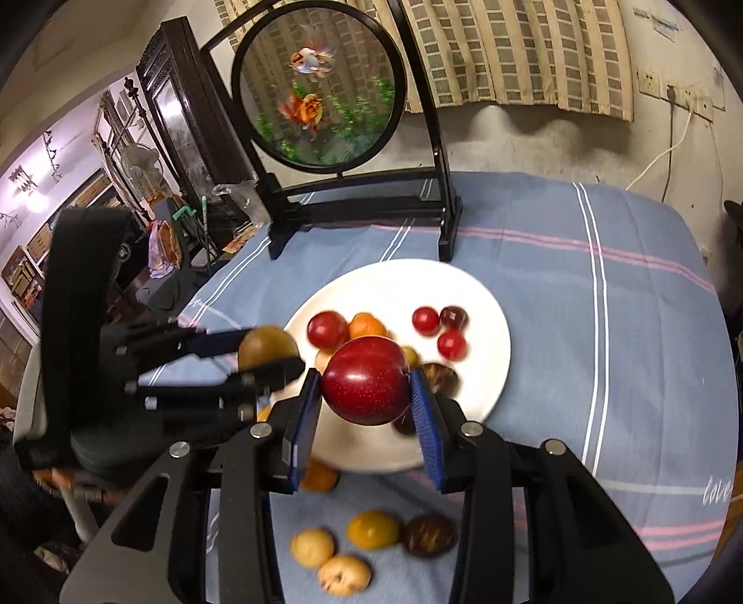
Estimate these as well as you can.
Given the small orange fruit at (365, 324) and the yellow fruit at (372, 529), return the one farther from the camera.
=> small orange fruit
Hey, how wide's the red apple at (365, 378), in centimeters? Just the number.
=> 3.4
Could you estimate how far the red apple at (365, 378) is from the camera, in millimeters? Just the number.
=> 104
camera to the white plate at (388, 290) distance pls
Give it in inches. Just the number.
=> 14.2
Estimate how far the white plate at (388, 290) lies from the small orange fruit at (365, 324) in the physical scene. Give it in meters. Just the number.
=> 0.084
